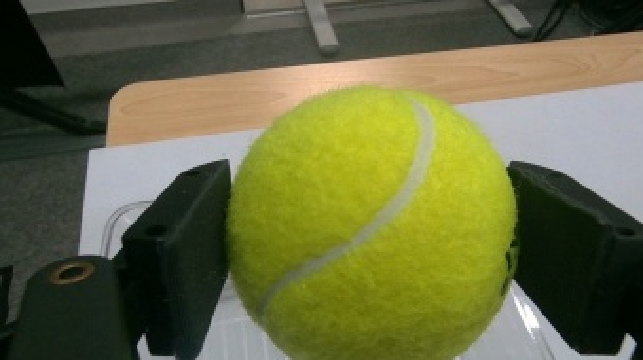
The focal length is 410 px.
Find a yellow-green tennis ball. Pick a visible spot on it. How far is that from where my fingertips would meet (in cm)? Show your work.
Where the fingertips would meet: pixel (359, 207), depth ~ 10.8 cm
Yellow-green tennis ball: pixel (372, 215), depth ~ 7.7 cm
Forward = object depth - fingertip depth = 7.7 - 10.8 = -3.1 cm
Right of the fingertips ~ 0.1 cm
Down from the fingertips ~ 0.3 cm
Straight-line distance = sqrt(forward**2 + right**2 + down**2) = sqrt((-3.1)**2 + 0.1**2 + 0.3**2) = 3.1 cm
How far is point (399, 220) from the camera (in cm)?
7.7
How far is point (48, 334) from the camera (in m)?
0.06
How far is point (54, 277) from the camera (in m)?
0.07
